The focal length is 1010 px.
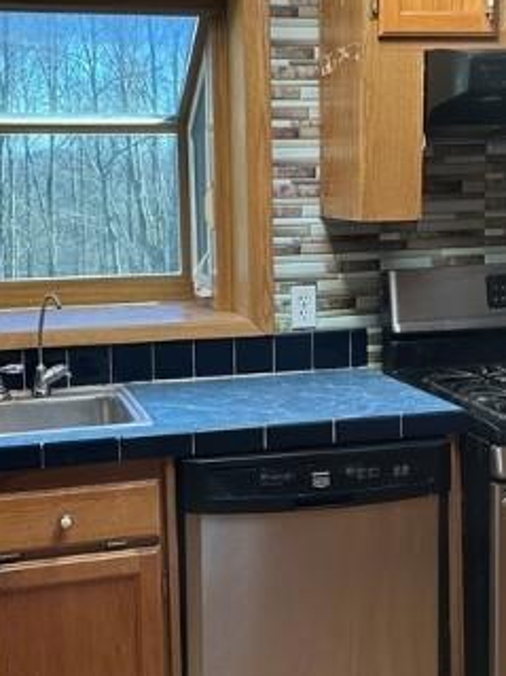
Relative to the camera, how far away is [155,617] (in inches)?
84.3

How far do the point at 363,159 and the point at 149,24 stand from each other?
0.81m

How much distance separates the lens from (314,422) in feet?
7.04

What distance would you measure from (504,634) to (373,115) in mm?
1208

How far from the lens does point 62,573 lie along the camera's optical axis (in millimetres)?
2074

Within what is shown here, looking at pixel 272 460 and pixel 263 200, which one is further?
pixel 263 200

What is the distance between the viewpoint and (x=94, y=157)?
2.86m

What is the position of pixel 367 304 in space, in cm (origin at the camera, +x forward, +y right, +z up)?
(275, 31, 9)

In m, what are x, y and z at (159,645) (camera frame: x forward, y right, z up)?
(2.15, -0.20, -0.64)

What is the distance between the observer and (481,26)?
2.40 meters

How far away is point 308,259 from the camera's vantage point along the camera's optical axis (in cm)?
271

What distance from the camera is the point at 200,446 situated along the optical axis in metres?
2.10

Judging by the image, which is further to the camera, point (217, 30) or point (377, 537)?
point (217, 30)

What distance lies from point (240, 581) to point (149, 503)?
0.26 metres

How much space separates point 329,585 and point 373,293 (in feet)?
2.88

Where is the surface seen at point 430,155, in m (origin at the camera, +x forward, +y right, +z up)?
(2.73, 0.48, 0.49)

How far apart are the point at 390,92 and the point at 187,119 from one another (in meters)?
0.72

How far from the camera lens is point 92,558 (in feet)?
6.85

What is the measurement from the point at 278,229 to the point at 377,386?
19.9 inches

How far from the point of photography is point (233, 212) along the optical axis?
278 cm
